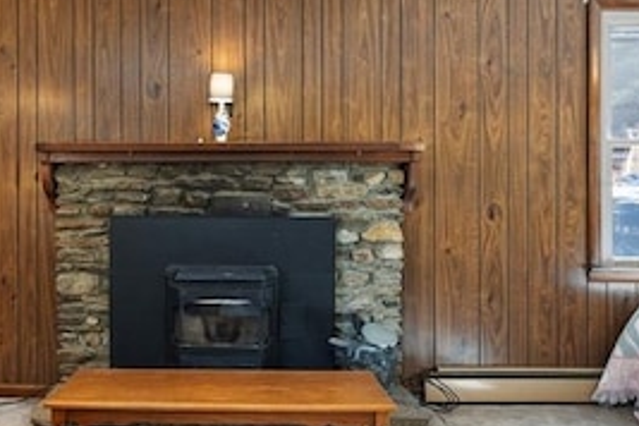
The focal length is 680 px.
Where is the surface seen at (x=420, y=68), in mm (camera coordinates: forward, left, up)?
(3756, -506, 771)

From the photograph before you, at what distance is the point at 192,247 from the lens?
340 centimetres

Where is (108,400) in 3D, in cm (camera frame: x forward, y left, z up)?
(234, 75, -66)

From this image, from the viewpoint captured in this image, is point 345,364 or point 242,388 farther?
point 345,364

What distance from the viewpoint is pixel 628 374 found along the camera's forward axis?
145 inches

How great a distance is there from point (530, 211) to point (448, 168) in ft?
1.60

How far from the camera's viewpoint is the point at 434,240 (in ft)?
12.4

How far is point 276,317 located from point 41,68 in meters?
1.81

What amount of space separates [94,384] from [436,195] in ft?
6.79

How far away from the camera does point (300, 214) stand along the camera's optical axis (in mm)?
3519

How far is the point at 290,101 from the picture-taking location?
3667mm

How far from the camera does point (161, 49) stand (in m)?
3.55

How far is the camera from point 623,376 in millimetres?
3688

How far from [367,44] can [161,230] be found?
1.47 metres

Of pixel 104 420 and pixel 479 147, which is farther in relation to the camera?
pixel 479 147

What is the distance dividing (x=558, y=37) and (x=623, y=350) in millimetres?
1640

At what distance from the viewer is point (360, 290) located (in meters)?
3.56

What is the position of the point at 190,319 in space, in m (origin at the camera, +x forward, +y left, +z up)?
(3.35, 0.66, -0.53)

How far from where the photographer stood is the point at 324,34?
3673 mm

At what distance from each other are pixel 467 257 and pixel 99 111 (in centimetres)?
212
